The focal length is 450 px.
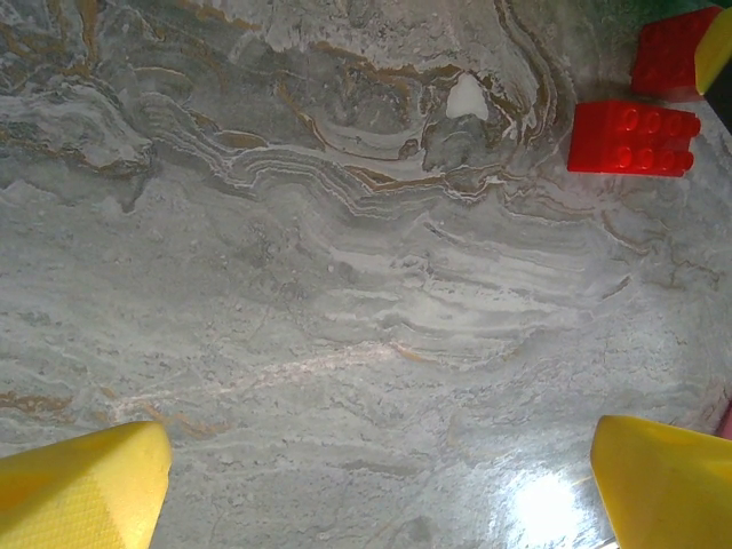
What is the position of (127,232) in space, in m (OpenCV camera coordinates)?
(-0.078, -0.014, 0.143)

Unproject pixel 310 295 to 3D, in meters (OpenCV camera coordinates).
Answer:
(-0.024, 0.008, 0.176)

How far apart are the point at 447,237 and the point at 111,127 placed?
0.431ft

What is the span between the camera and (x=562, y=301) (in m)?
0.240

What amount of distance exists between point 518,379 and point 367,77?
0.169 meters

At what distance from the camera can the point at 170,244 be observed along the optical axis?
0.149 meters

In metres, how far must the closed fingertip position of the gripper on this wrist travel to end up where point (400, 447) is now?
0.132

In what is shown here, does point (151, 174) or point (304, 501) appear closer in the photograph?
point (151, 174)

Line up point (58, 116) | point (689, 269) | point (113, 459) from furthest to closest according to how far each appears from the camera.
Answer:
point (689, 269), point (58, 116), point (113, 459)

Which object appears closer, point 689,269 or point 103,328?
point 103,328

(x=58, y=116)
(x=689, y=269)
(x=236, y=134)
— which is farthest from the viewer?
(x=689, y=269)

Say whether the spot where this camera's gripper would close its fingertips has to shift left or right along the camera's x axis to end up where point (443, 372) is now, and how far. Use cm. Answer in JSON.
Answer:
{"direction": "right", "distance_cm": 3.3}

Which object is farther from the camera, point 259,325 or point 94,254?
point 259,325

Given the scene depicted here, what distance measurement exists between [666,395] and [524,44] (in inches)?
10.26

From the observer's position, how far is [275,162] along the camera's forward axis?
15.7cm

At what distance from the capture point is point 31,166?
128mm

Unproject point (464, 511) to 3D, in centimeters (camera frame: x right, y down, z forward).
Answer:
(5.2, 13.1, 24.7)

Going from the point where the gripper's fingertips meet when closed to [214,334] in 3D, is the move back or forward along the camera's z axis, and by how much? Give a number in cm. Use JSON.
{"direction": "forward", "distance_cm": 7.0}

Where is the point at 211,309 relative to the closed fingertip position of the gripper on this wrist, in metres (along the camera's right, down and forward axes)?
(-0.059, -0.023, 0.067)

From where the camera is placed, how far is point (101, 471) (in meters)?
0.073

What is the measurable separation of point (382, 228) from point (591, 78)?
0.421 ft

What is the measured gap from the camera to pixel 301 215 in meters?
0.166

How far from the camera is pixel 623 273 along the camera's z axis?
25.8 centimetres

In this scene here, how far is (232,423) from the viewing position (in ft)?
0.572

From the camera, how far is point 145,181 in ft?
0.464

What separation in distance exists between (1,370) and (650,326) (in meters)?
0.325

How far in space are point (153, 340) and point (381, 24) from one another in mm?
138
